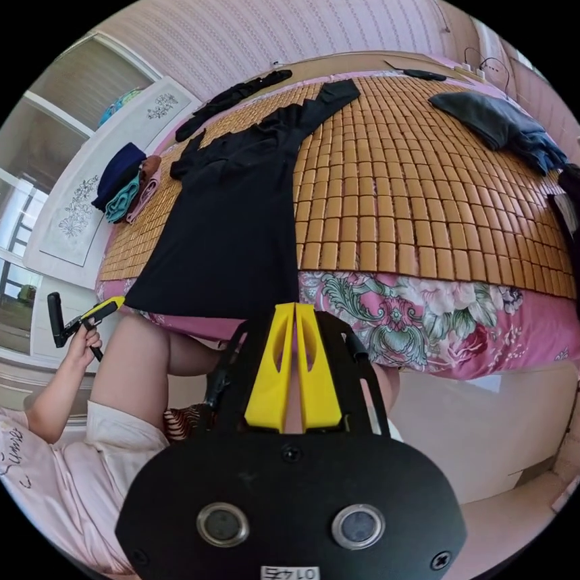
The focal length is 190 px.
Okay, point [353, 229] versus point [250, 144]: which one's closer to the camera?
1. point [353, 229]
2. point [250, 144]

1.

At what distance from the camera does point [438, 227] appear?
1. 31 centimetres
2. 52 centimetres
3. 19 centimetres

3.

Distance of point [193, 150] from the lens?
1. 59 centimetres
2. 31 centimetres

1.

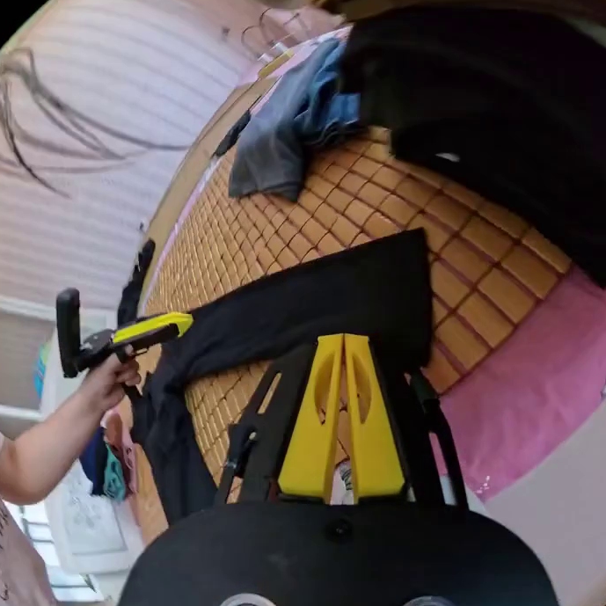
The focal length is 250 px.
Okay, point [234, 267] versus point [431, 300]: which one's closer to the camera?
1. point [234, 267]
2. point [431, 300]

2.

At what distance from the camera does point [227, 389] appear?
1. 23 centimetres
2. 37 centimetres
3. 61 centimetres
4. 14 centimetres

2.

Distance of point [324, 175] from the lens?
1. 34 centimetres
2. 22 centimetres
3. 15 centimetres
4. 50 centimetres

1.

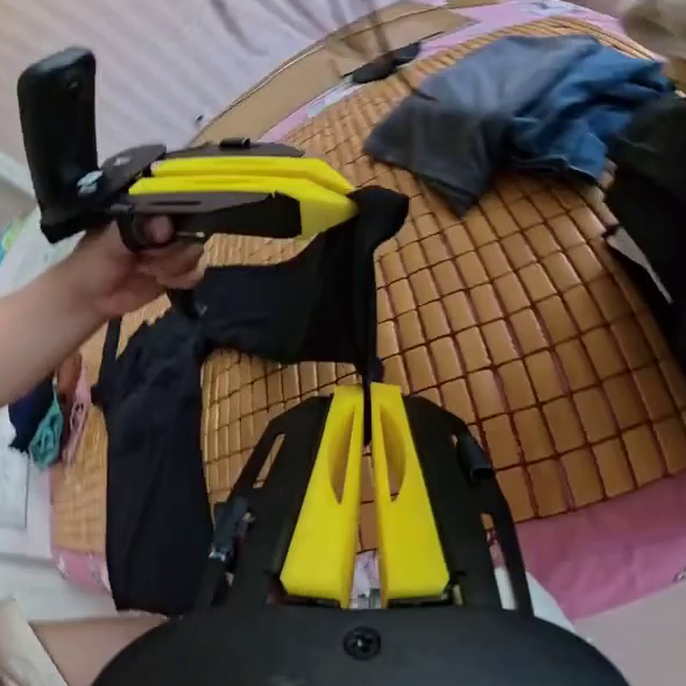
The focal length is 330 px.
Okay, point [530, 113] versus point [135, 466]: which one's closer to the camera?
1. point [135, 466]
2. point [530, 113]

2.

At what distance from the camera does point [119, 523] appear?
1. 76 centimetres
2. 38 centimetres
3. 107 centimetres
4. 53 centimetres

4.

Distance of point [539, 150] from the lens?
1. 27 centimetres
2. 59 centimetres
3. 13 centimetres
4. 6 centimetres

1.

